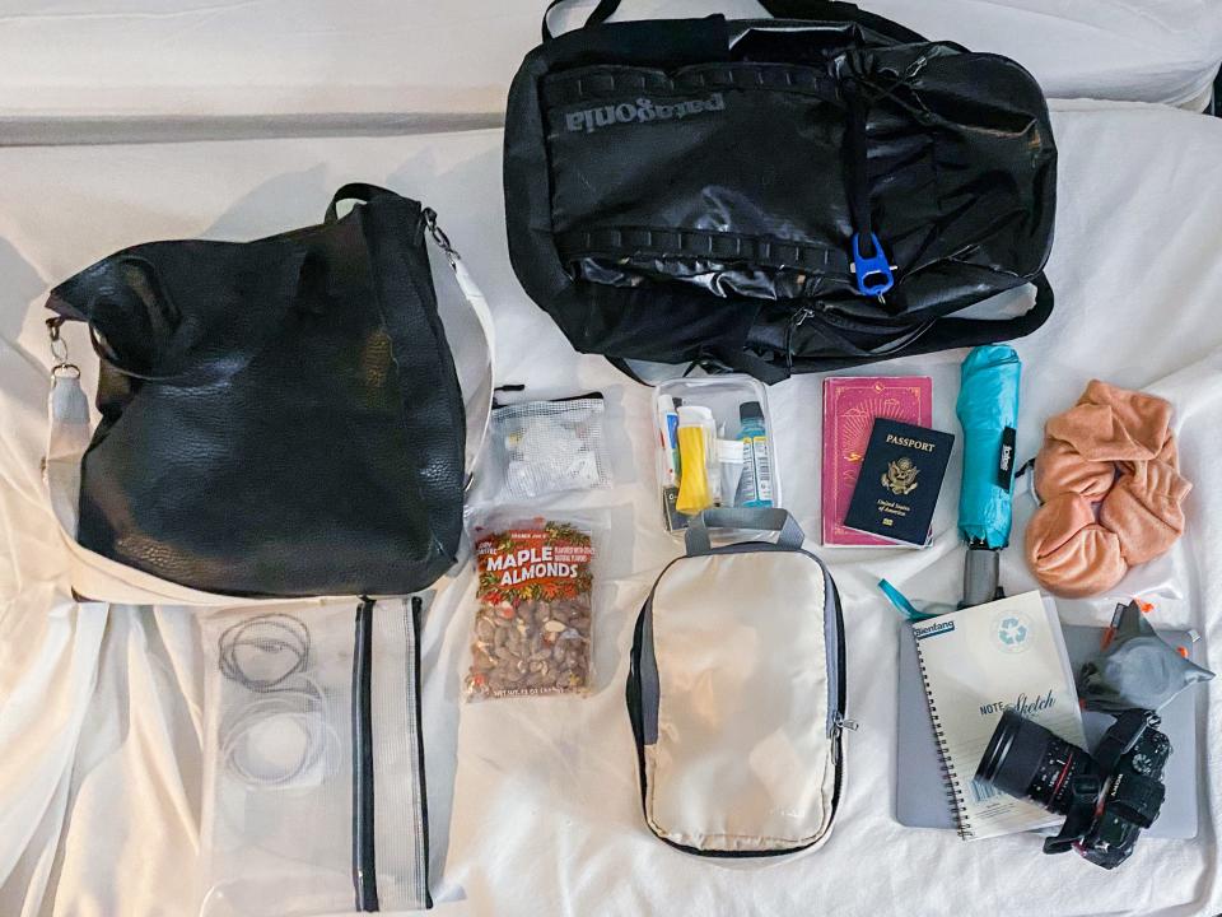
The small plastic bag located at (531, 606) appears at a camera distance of 1.62m.
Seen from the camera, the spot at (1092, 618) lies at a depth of 1.60m.
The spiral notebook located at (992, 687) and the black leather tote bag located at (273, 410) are 0.79m apart.
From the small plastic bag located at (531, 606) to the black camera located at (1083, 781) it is 0.58m.
